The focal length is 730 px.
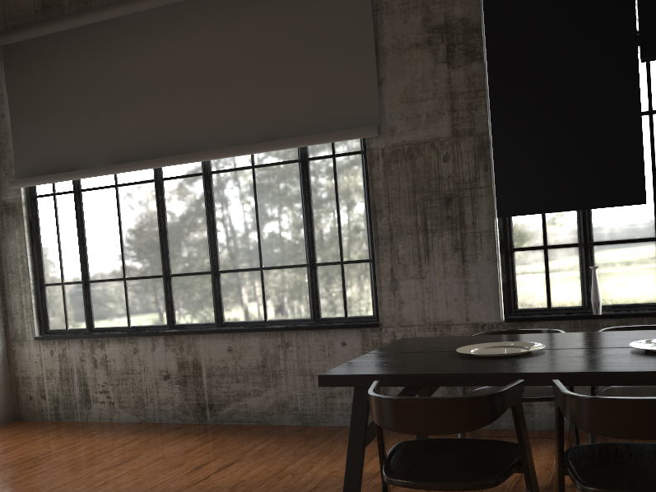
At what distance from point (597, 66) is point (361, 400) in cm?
374

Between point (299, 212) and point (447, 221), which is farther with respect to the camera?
point (299, 212)

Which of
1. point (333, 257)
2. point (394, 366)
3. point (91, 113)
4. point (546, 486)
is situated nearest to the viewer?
point (394, 366)

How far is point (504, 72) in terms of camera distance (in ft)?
21.1

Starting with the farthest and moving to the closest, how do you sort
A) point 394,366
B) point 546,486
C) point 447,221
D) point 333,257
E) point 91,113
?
point 91,113
point 333,257
point 447,221
point 546,486
point 394,366

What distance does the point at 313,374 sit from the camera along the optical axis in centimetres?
715

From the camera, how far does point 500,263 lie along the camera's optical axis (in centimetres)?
654

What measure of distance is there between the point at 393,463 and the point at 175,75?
530 cm

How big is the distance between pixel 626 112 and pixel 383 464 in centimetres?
386

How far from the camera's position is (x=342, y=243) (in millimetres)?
7120

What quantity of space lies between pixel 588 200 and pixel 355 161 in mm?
2171

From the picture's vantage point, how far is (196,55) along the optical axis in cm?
756

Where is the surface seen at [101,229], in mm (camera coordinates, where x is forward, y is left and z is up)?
(8247, 2546, 177)

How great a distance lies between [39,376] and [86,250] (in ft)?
5.34

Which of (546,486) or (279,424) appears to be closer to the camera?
(546,486)

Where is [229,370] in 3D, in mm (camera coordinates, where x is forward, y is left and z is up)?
(7519, 1027, -1296)

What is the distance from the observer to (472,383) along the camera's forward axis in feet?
12.1

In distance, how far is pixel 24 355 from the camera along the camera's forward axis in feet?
28.2

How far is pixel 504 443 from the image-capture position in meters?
3.77

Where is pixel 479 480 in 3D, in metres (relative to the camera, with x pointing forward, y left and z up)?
(3.27, -0.69, -1.07)

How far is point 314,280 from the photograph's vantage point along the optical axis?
7.22 m

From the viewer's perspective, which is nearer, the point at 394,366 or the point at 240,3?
the point at 394,366

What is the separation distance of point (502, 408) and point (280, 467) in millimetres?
2952
